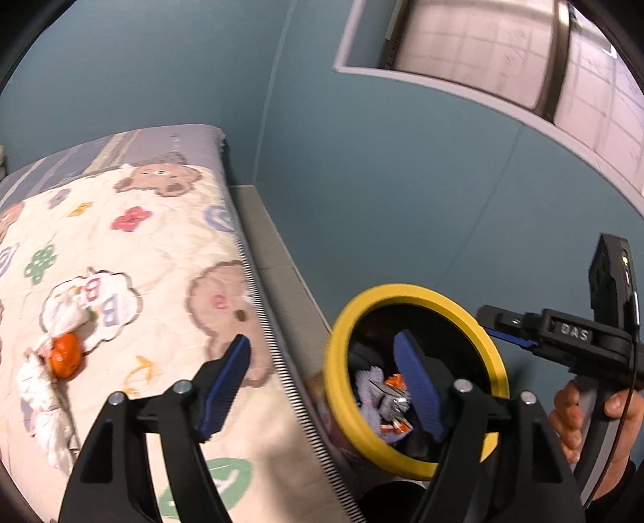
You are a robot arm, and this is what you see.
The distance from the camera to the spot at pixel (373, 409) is thirty-eight centimetres.
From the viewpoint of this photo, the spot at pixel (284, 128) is one hundred eight centimetres away.
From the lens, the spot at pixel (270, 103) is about one hundred twenty-four centimetres away.
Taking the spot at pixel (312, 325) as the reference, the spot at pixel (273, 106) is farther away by twenty-six centimetres.
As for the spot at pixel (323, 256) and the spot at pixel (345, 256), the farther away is the spot at pixel (323, 256).
